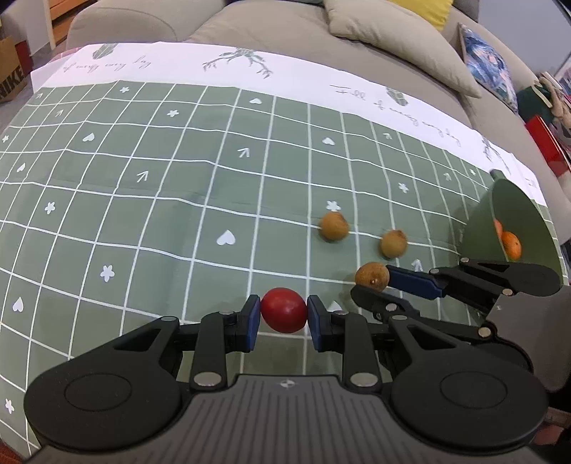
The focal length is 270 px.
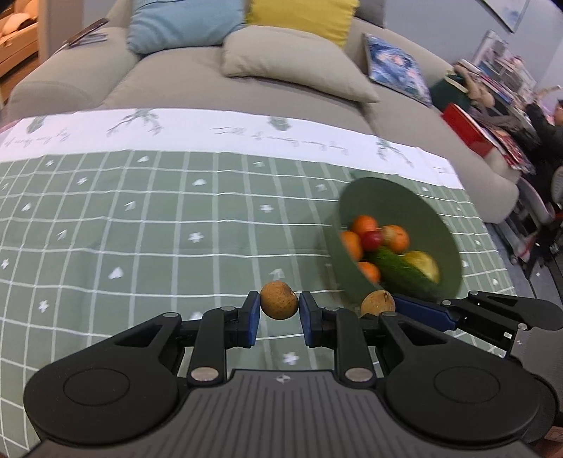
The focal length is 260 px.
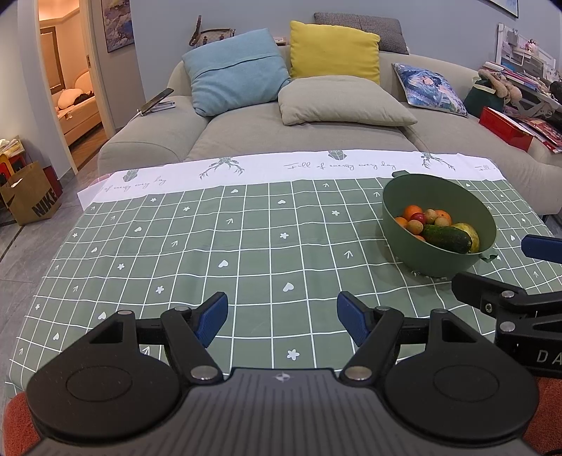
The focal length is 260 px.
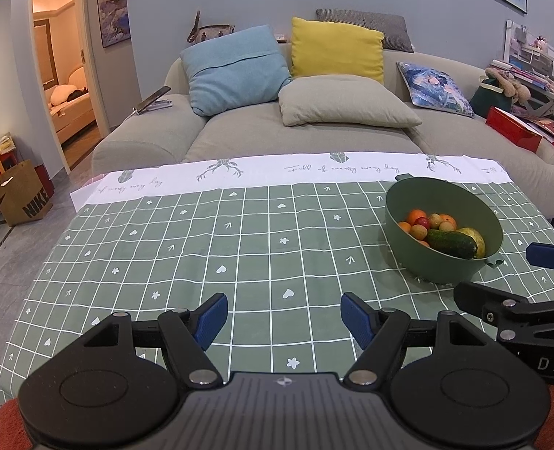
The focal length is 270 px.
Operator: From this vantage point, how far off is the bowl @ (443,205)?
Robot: Around 16.3 inches.
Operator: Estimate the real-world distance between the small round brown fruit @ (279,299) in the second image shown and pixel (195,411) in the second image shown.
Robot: Around 4.0 inches.
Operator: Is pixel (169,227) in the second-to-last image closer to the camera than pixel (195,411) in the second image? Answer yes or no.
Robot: No.
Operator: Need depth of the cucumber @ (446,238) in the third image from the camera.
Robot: Around 11.4 inches.
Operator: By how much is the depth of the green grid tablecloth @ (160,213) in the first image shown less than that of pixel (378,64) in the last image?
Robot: 32.3 inches.
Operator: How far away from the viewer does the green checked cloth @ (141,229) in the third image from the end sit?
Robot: Around 11.5 inches.
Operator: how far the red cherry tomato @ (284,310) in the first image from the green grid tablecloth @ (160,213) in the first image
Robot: Around 5.7 inches.
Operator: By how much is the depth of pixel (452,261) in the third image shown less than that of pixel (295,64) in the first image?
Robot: 4.1 inches.
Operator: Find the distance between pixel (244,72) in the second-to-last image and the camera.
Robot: Around 37.7 inches.
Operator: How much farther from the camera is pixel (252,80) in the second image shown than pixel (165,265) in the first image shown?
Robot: 16.0 inches.
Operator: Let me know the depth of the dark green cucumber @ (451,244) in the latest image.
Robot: Around 11.2 inches.
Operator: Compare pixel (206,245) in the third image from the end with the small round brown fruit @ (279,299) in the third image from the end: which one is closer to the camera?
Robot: The small round brown fruit @ (279,299) in the third image from the end.
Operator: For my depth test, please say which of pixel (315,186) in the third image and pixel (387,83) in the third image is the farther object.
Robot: Pixel (387,83) in the third image.
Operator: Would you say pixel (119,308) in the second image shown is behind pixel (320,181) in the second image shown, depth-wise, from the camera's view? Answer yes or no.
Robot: No.
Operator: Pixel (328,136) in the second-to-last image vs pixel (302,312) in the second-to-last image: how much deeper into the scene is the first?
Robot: Around 15.9 inches.
